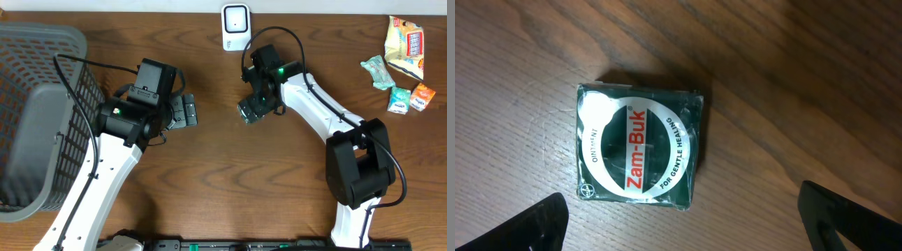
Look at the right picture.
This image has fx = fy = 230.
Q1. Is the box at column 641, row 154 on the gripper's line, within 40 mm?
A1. Yep

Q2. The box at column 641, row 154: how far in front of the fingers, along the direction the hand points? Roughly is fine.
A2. About 0.03 m

